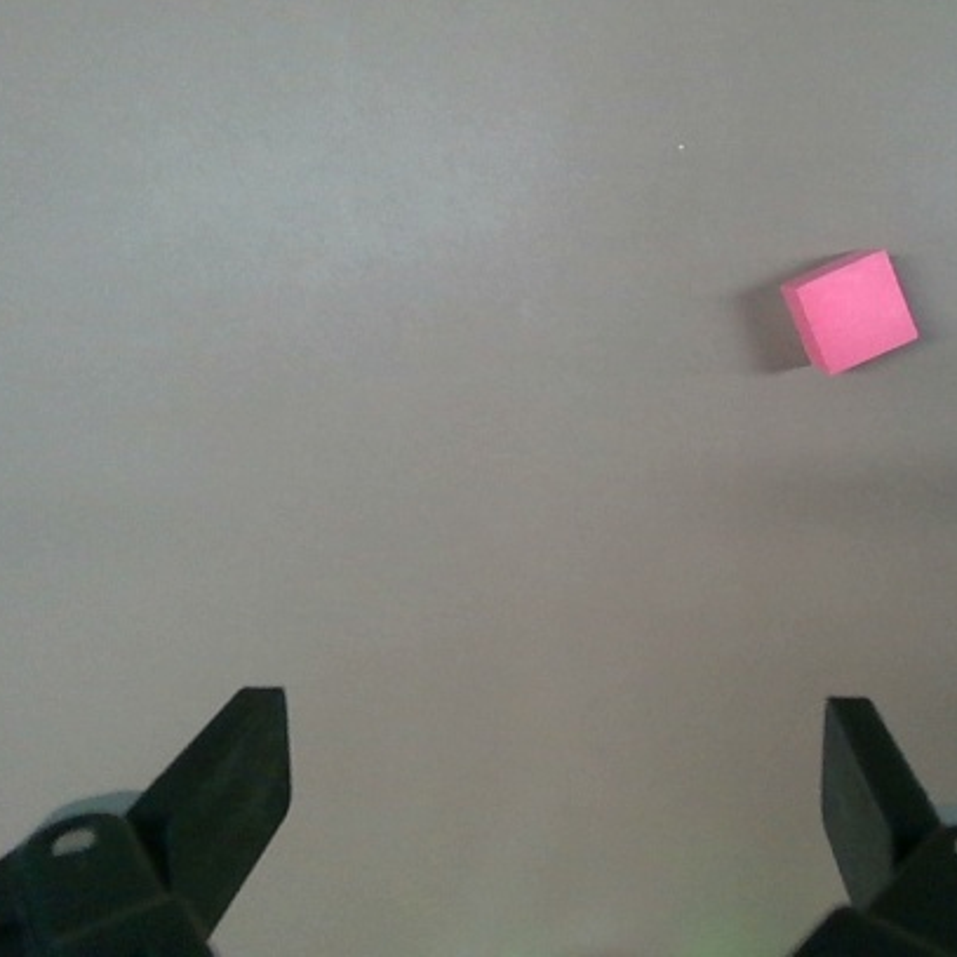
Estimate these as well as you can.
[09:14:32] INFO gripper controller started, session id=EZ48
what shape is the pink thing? it's a cube.
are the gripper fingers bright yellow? no, they're black
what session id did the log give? the session id is EZ48.
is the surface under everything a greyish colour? yes, the surface is grey.
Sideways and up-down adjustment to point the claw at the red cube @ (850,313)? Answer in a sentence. The offset is 15.4 cm to the right and 8.2 cm up.
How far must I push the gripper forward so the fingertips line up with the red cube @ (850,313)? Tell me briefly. 40.2 cm from the fingertips.
